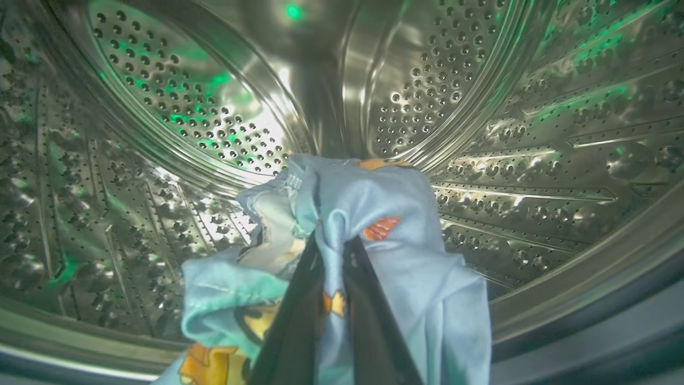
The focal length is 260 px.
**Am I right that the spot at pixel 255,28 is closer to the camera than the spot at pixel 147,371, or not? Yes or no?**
No.

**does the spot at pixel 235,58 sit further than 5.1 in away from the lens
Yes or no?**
Yes.

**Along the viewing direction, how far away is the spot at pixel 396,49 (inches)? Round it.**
~11 in.

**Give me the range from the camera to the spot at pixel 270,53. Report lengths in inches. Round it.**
~11 in.

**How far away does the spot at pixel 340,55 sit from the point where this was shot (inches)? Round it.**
~11 in.

